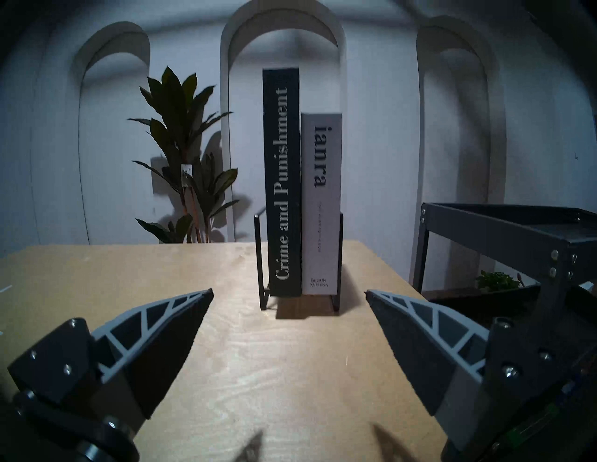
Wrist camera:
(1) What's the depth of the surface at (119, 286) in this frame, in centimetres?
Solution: approx. 38.9 centimetres
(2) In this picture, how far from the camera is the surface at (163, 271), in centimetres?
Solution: approx. 46.1 centimetres
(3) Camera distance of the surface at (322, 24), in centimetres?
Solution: approx. 141.0 centimetres
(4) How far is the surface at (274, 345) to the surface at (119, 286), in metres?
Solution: approx. 0.337 metres
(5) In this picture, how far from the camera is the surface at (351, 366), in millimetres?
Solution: approx. 217 millimetres
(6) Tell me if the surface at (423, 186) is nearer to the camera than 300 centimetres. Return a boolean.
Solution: true
